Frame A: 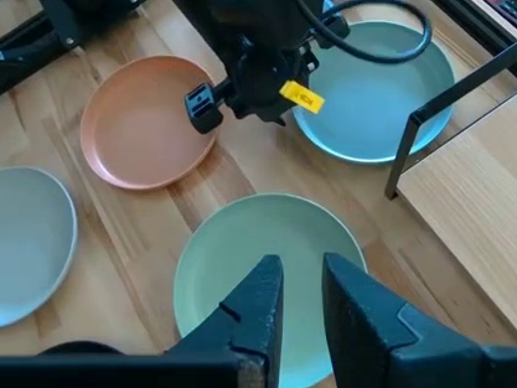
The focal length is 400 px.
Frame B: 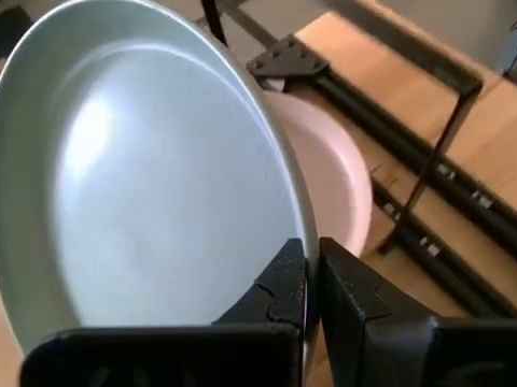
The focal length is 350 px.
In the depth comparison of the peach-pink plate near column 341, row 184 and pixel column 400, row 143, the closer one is the peach-pink plate near column 341, row 184.
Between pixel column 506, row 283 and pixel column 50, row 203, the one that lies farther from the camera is pixel column 506, row 283.
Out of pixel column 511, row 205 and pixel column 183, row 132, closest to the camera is pixel column 183, row 132.
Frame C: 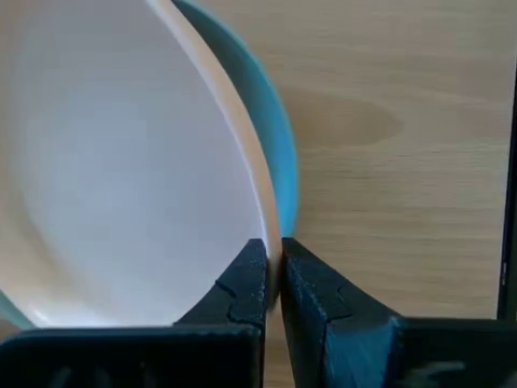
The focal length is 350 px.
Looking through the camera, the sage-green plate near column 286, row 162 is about 18.2 cm away.
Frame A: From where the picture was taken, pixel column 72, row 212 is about 48.0 cm away.
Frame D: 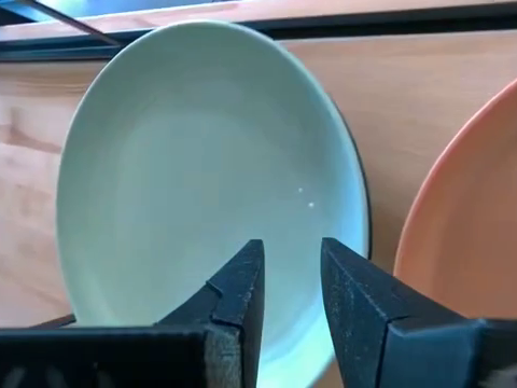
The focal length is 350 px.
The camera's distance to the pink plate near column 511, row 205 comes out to 12.9 cm.
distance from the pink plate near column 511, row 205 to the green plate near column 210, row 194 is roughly 15.1 cm
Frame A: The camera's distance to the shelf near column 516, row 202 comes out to 36.9 cm.
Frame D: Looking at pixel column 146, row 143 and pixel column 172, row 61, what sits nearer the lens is pixel column 172, row 61.
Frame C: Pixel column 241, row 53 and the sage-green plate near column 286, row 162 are 5.8 cm apart.
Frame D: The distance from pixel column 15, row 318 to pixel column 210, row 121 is 38.0 cm.
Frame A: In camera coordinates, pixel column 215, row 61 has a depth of 54.2 cm.
